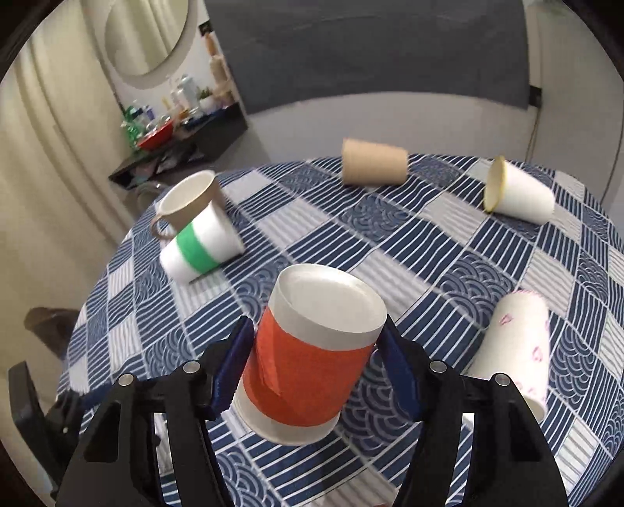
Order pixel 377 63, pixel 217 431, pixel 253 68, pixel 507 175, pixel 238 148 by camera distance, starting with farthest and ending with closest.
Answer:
pixel 238 148 > pixel 253 68 > pixel 377 63 > pixel 507 175 > pixel 217 431

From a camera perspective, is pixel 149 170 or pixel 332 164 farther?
pixel 149 170

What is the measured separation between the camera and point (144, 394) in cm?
5.8

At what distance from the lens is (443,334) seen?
0.577 ft

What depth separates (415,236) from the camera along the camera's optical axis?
0.825 ft

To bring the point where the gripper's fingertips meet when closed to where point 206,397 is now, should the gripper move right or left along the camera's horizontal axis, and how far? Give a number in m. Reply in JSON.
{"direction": "left", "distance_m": 0.034}

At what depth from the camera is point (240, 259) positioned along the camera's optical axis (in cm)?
28.8

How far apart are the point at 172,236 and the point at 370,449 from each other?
373 mm

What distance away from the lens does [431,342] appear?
0.176 meters

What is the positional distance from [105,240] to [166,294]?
0.974 m

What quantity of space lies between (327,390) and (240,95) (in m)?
1.048

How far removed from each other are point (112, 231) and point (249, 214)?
1.011 metres

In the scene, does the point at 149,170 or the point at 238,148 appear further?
the point at 238,148

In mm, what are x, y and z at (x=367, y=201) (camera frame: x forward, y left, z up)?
(304, -75, 77)

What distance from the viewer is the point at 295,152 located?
965 millimetres

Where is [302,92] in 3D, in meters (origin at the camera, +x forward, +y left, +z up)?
(0.739, 0.032, 0.623)

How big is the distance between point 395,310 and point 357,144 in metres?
0.212

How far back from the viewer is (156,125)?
2.636ft

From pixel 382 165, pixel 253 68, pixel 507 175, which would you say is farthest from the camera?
pixel 253 68

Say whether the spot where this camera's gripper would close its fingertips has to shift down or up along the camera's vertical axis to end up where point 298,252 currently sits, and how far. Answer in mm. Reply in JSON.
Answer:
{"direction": "up", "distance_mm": 45}

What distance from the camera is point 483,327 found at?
0.551 feet

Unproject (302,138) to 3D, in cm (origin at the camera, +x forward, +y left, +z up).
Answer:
(90.3, 3.4, 50.0)

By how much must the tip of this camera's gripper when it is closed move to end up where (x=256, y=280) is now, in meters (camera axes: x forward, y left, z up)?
(0.133, 0.062, 0.013)

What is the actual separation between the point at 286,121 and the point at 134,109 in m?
0.786

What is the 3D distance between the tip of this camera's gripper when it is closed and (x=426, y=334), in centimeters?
11.4

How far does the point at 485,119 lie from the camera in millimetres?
613

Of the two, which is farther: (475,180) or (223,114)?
(223,114)
